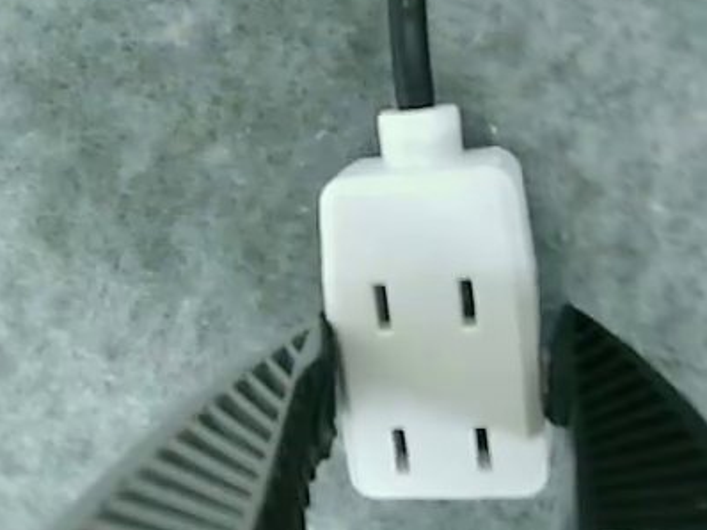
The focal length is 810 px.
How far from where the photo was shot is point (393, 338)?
4.63 inches

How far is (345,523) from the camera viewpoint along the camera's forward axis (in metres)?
0.15

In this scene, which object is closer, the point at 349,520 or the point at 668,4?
the point at 668,4

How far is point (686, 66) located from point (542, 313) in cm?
4.5

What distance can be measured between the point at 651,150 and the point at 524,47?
25mm

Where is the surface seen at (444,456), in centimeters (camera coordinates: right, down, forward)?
(1.4, 2.8, 12.1)

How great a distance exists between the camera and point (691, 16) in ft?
0.36

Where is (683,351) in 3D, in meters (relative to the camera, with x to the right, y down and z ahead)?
(0.054, 0.014, 0.132)

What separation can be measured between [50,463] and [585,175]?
0.11m

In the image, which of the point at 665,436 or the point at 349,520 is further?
the point at 349,520

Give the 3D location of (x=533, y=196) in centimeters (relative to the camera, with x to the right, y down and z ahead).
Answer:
(2.8, -1.1, 12.5)

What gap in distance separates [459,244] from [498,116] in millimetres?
23

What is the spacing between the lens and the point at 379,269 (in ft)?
0.38

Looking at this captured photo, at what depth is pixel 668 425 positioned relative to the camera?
0.315 ft

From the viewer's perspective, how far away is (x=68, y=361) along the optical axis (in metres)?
0.15

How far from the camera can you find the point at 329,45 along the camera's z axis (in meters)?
0.12

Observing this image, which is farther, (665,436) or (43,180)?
(43,180)

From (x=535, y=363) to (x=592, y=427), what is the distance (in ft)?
0.07

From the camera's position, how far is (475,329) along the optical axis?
0.11 metres

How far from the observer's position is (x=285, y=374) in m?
0.11

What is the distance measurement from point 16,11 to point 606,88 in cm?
9.0
